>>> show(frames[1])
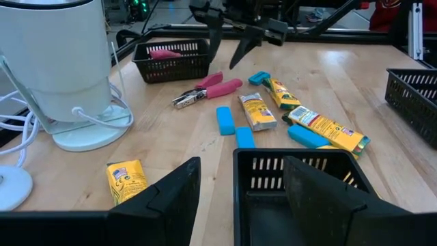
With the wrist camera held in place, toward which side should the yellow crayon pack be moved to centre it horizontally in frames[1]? left
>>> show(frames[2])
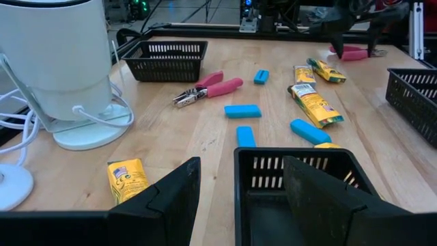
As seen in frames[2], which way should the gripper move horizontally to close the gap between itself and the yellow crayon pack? left
